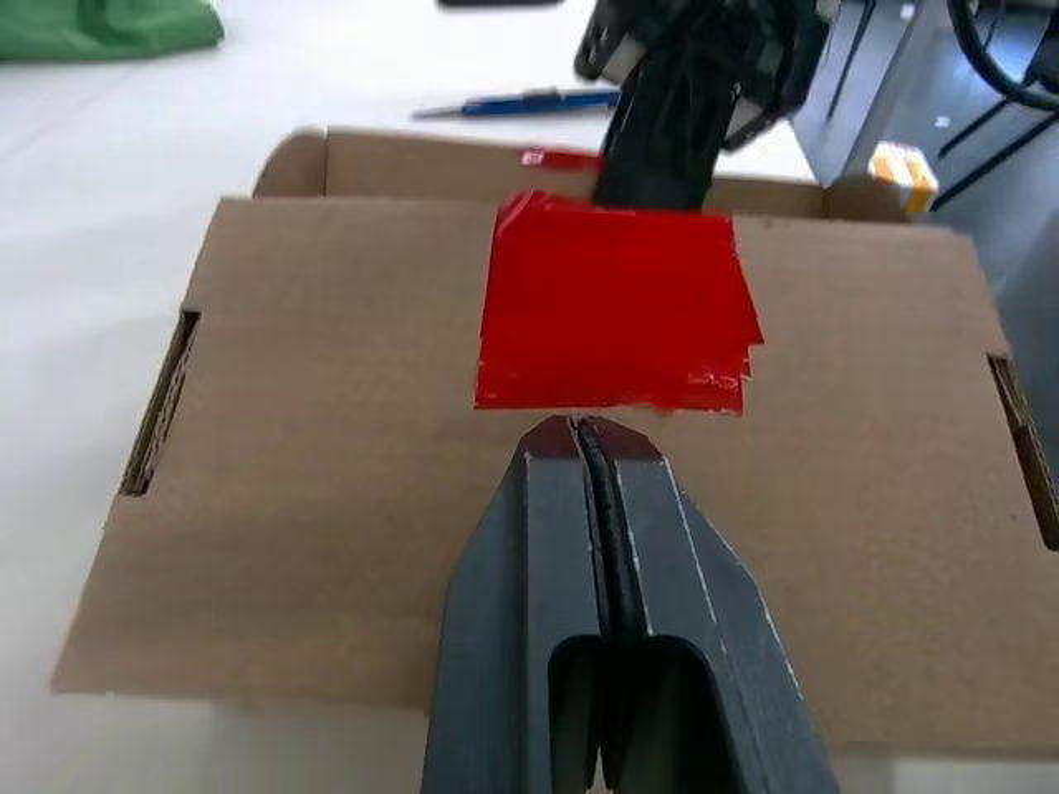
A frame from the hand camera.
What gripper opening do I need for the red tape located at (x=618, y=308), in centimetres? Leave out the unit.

5.2

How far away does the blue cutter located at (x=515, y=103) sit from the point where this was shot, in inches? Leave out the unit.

14.5

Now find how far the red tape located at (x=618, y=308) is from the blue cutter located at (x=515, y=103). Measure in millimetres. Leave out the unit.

289

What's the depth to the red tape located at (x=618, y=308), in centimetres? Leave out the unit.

12.3

